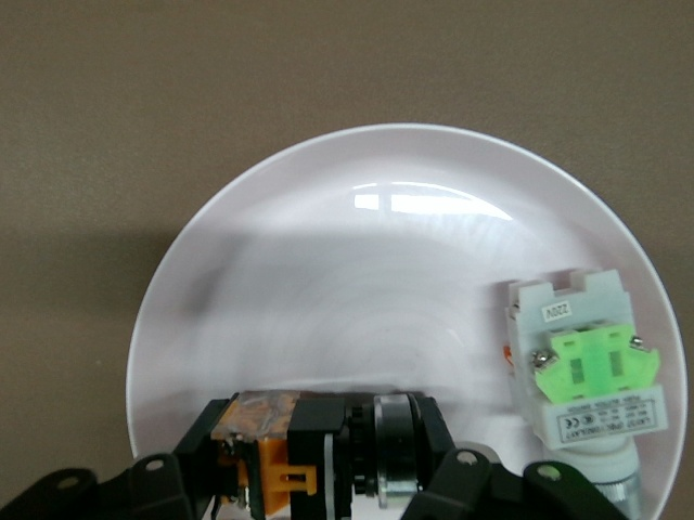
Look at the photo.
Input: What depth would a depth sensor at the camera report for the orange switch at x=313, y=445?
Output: 4.8 inches.
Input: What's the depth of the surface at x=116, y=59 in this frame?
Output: It's roughly 6.0 inches from the lens.
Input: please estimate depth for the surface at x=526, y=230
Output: Approximately 5.8 inches.
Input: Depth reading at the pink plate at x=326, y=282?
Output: That's 6.0 inches.
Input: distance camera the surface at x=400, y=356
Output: Approximately 6.1 inches.
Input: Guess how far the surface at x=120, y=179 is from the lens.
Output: Maybe 6.1 inches.
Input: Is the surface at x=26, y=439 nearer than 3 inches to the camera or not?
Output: No.
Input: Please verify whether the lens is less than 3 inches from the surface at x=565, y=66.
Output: No.
